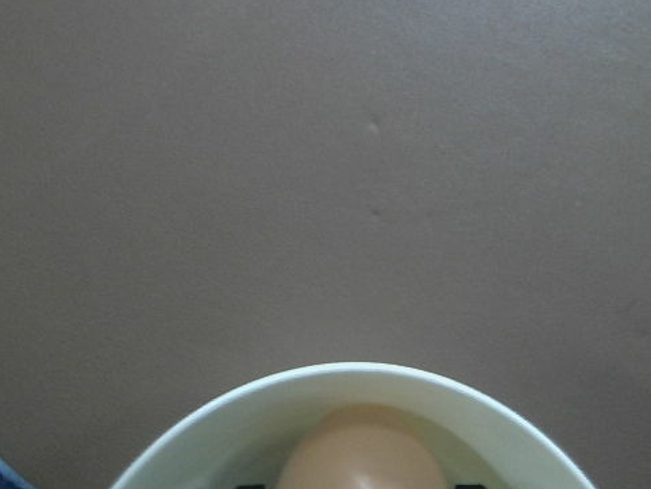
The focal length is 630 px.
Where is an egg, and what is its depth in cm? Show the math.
Position in the image: (362, 454)
Edge pixels: (292, 453), (431, 453)
Size in the image = 431 - 292 = 139 px
True size ≈ 3.3 cm
Distance = focal length × true size / size in the image = 630 × 3.3 / 139 = 15.0 cm
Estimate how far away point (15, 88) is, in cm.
19.6
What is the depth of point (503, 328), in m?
0.19
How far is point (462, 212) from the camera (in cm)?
19.8
